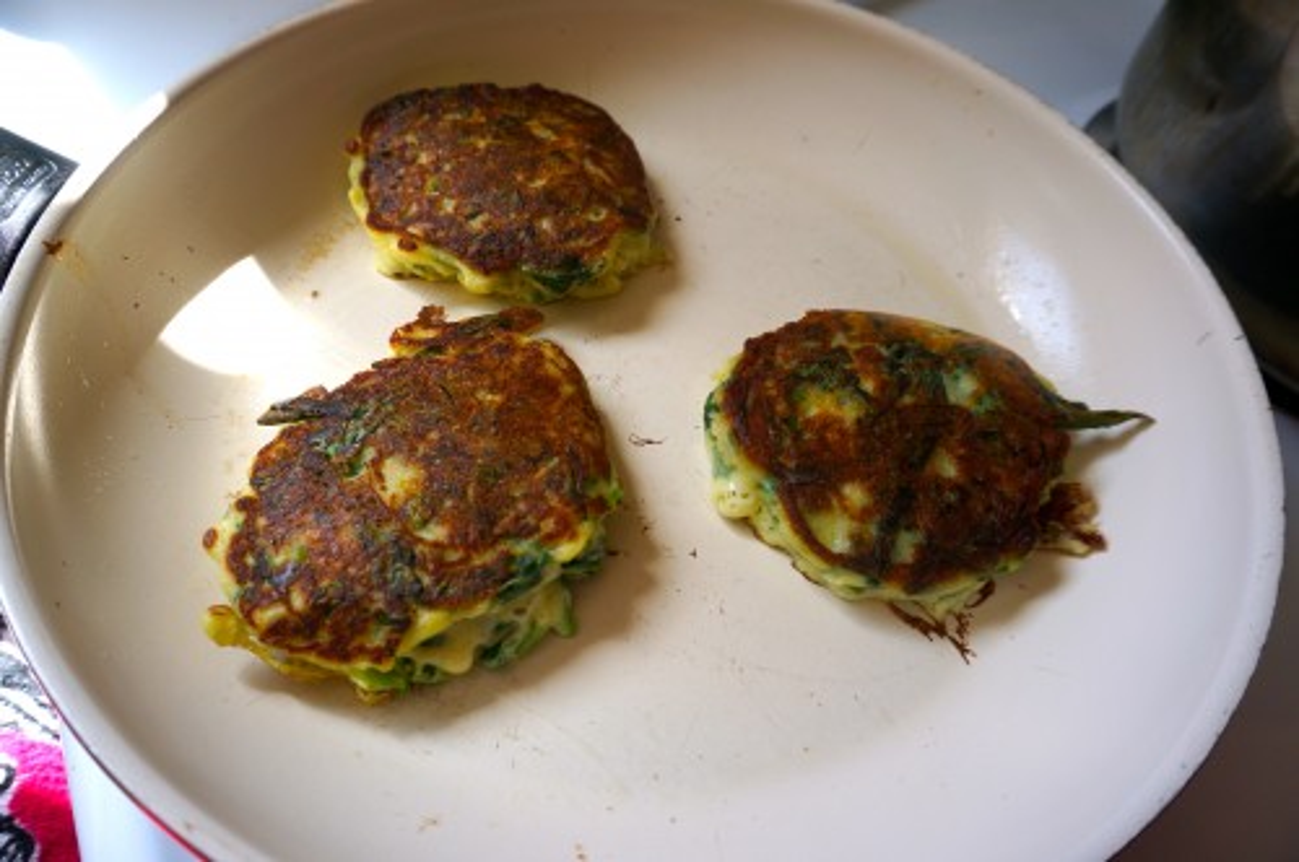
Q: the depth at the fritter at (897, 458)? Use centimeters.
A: about 31.6 centimeters
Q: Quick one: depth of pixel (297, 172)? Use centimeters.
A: about 35.7 centimeters
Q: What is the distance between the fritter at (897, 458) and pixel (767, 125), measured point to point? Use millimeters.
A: about 105 millimeters
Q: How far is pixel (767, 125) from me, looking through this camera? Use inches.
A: about 14.9 inches
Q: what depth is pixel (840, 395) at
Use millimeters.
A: about 323 millimeters
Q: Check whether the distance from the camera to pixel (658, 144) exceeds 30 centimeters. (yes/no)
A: yes
